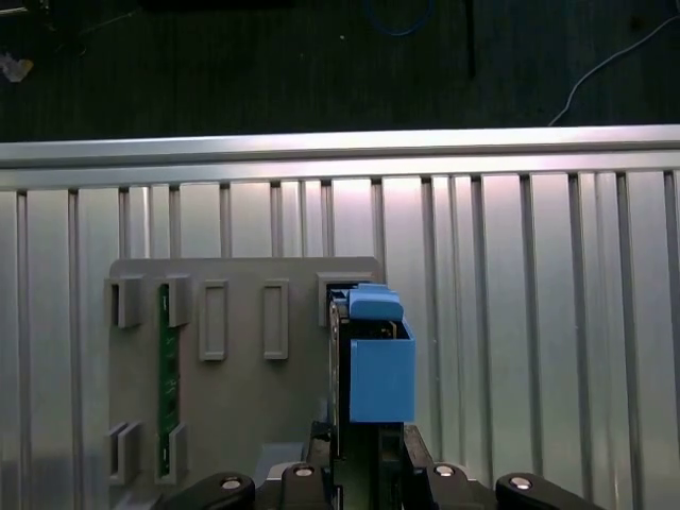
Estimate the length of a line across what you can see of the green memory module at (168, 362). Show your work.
Physical size ~ 13.2 cm
Edges: (168, 286), (168, 473)
Apparent size = 473 - 286 = 187 px
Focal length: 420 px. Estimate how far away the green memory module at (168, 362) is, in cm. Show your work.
Distance = focal length * physical size / apparent size = 420 * 13.2 / 187 = 29.6 cm
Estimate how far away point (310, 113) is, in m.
1.151
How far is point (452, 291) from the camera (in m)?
0.331
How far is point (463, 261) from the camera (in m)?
0.332
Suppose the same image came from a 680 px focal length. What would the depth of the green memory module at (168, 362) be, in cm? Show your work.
Distance = focal length * physical size / apparent size = 680 * 13.2 / 187 = 48.0 cm
